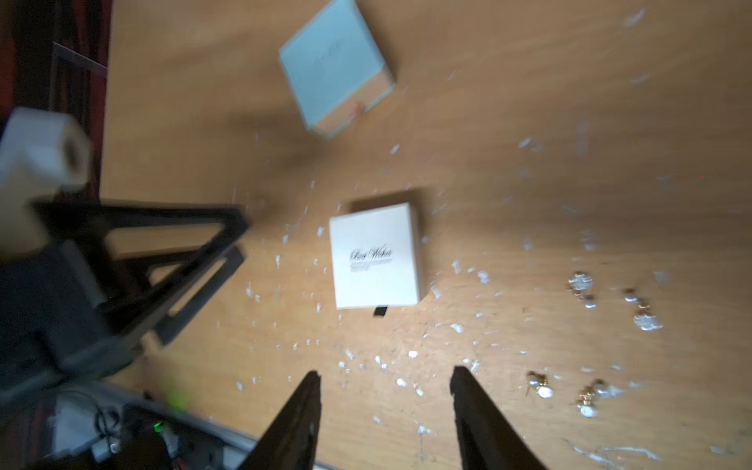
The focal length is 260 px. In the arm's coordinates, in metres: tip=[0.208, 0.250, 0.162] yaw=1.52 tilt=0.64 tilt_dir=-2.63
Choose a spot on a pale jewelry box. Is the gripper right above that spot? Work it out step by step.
Pale jewelry box: at (340, 79)
Where the gripper would land: (447, 305)
Error right in the image ≈ -0.094 m
Error up in the image ≈ 0.201 m
Image right, in the arm's axes = (cos(yaw), sin(yaw)) = (cos(1.52), sin(1.52)) = (0.051, 0.999)
Image up, in the arm's axes = (-sin(yaw), cos(yaw)) = (-0.999, 0.051)
Move = error right * image right + error up * image up = -0.094 * (0.051, 0.999) + 0.201 * (-0.999, 0.051) = (-0.206, -0.084) m
New position = tip + move = (0.208, 0.250) + (-0.206, -0.084) = (0.002, 0.166) m
Distance to move = sqrt((-0.206)^2 + (-0.084)^2) = 0.222 m
Lined up (within 0.02 m)? 0.222 >= 0.02, so no
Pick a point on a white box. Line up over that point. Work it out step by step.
White box: at (374, 240)
Where the gripper would land: (447, 305)
Error right in the image ≈ -0.058 m
Error up in the image ≈ 0.055 m
Image right, in the arm's axes = (cos(yaw), sin(yaw)) = (cos(1.52), sin(1.52)) = (0.051, 0.999)
Image up, in the arm's axes = (-sin(yaw), cos(yaw)) = (-0.999, 0.051)
Move = error right * image right + error up * image up = -0.058 * (0.051, 0.999) + 0.055 * (-0.999, 0.051) = (-0.058, -0.055) m
New position = tip + move = (0.208, 0.250) + (-0.058, -0.055) = (0.150, 0.195) m
Distance to move = sqrt((-0.058)^2 + (-0.055)^2) = 0.080 m
Lined up already (within 0.02 m)? 0.080 >= 0.02, so no
